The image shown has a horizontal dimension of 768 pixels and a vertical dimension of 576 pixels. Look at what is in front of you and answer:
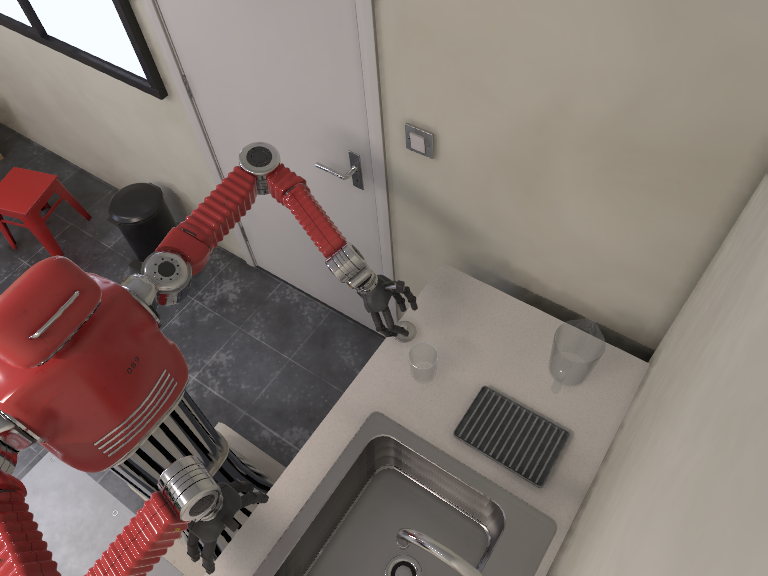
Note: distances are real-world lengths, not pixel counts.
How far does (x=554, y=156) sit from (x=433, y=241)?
0.60 m

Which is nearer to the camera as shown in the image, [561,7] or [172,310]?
[561,7]

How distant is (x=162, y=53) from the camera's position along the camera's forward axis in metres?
2.05

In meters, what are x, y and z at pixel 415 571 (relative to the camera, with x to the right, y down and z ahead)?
(0.076, 0.688, 1.486)

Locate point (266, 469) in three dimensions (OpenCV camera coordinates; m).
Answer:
(-0.437, 0.675, 2.277)

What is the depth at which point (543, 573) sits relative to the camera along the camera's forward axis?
51.68 inches

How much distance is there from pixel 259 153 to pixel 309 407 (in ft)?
4.49

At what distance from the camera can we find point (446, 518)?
1.55 metres

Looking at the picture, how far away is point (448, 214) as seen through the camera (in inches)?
70.45

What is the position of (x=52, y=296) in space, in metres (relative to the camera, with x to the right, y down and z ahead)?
(-0.548, 0.014, 1.012)

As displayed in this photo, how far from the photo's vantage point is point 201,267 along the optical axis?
138.9 cm

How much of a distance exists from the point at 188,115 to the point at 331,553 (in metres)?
1.60

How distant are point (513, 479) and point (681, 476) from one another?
1013mm

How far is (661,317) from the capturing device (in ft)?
5.18

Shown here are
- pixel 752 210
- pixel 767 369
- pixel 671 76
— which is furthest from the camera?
pixel 671 76

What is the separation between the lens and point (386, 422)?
1.53 metres

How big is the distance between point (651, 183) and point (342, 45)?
818 millimetres

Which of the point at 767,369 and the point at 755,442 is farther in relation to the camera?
the point at 767,369

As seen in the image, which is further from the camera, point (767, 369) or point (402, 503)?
point (402, 503)

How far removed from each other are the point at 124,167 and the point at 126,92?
27.59 inches

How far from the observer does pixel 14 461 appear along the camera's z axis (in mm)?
1156

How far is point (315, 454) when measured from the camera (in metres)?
1.49

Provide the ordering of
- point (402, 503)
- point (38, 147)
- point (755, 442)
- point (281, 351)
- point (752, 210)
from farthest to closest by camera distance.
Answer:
point (38, 147)
point (281, 351)
point (402, 503)
point (752, 210)
point (755, 442)
